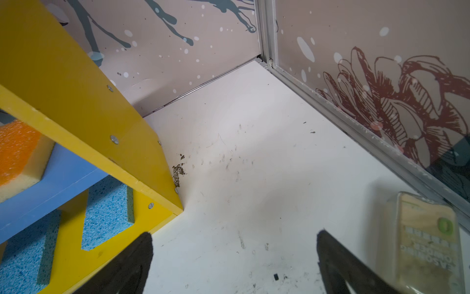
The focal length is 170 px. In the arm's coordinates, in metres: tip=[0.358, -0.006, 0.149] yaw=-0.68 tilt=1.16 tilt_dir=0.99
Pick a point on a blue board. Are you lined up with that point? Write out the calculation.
Blue board: pixel (71, 175)
Spot straight below the gripper: (259, 265)
Offset right in the picture ≈ -0.155 m
Offset up in the picture ≈ 0.058 m
Picture right, in the arm's axes = (cos(yaw), sin(yaw)) = (cos(-0.68), sin(-0.68)) = (0.778, -0.629)
Picture up, in the arm's axes = (-sin(yaw), cos(yaw)) = (0.629, 0.778)
Move = offset right * picture right + offset up * picture up = -0.155 * (0.778, -0.629) + 0.058 * (0.629, 0.778) = (-0.084, 0.143) m
New position = tip + move = (0.358, -0.006) + (-0.084, 0.143) = (0.274, 0.137) m
Distance to move = sqrt((-0.084)^2 + 0.143^2) = 0.166 m
Lined up (within 0.02 m)? 0.166 >= 0.02, so no
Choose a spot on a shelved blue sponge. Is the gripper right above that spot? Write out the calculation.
Shelved blue sponge: pixel (110, 205)
Spot straight below the gripper: (259, 265)
Offset right in the picture ≈ -0.236 m
Offset up in the picture ≈ 0.080 m
Picture right, in the arm's axes = (cos(yaw), sin(yaw)) = (cos(-0.68), sin(-0.68)) = (0.778, -0.629)
Picture up, in the arm's axes = (-sin(yaw), cos(yaw)) = (0.629, 0.778)
Move = offset right * picture right + offset up * picture up = -0.236 * (0.778, -0.629) + 0.080 * (0.629, 0.778) = (-0.133, 0.211) m
New position = tip + move = (0.358, -0.006) + (-0.133, 0.211) = (0.225, 0.205) m
Distance to move = sqrt((-0.133)^2 + 0.211^2) = 0.249 m
Lined up (within 0.02 m)? 0.249 >= 0.02, so no
